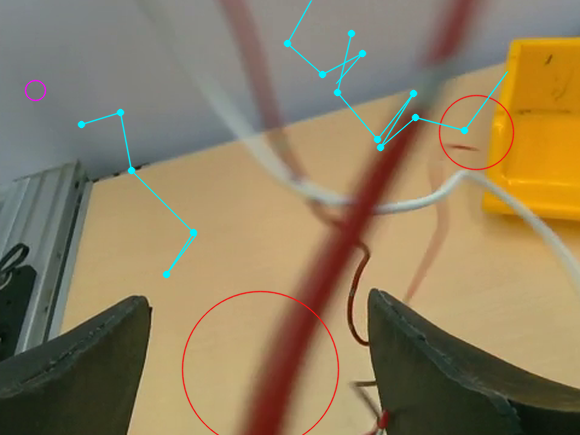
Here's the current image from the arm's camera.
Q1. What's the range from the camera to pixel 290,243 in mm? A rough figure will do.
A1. About 434 mm.

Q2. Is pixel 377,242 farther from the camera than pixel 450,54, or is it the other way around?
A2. Pixel 450,54.

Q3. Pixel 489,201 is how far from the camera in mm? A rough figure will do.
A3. About 375 mm.

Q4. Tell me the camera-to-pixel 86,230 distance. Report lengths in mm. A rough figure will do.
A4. About 521 mm.

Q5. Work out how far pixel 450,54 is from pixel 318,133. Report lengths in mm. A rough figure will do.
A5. About 208 mm.

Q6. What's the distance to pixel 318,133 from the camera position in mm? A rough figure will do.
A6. About 556 mm.

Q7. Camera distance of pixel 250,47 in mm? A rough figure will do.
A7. About 564 mm.

